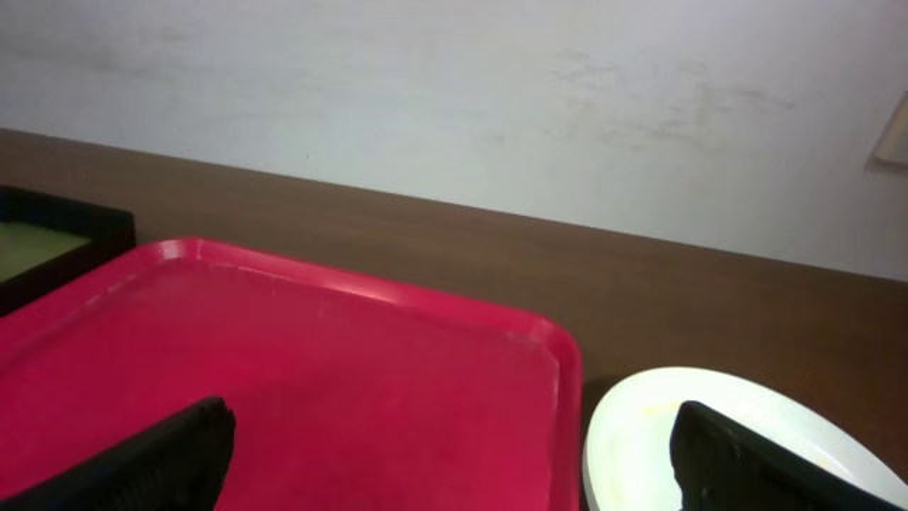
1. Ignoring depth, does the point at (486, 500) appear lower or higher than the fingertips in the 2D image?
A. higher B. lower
B. lower
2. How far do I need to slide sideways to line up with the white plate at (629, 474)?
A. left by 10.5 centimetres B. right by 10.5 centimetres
B. right by 10.5 centimetres
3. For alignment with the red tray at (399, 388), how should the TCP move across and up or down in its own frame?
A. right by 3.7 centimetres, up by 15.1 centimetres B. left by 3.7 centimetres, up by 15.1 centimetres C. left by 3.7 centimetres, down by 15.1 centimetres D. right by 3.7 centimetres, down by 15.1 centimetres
C. left by 3.7 centimetres, down by 15.1 centimetres
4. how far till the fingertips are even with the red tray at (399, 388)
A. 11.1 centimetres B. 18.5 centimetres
B. 18.5 centimetres
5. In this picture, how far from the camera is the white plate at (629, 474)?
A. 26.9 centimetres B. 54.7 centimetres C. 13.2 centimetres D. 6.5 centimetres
A. 26.9 centimetres
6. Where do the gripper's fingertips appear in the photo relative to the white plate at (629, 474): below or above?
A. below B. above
B. above
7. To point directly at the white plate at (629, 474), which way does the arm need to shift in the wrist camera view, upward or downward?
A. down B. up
A. down
